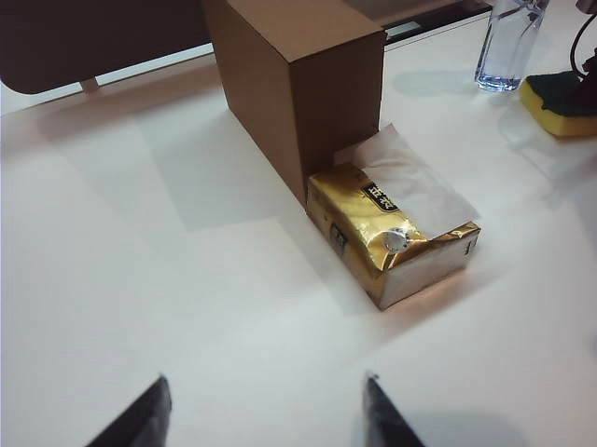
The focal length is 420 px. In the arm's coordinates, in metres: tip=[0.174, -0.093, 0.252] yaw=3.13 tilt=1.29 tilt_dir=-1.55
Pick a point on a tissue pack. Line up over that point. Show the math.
Tissue pack: at (392, 233)
Spot straight below the gripper: below the image
Offset right in the image ≈ 0.060 m
Offset up in the image ≈ 0.203 m
Image right, in the arm's axes = (cos(yaw), sin(yaw)) = (cos(3.13), sin(3.13)) = (-1.000, 0.012)
Image up, in the arm's axes = (-sin(yaw), cos(yaw)) = (-0.012, -1.000)
Move = offset right · image right + offset up · image up = 0.060 · (-1.000, 0.012) + 0.203 · (-0.012, -1.000) = (-0.062, -0.202) m
New position = tip + move = (0.174, -0.093) + (-0.062, -0.202) = (0.112, -0.295) m
Length of the move = √((-0.062)² + (-0.202)²) = 0.211 m
Lined up already (within 0.02 m)? 0.211 ≥ 0.02, so no
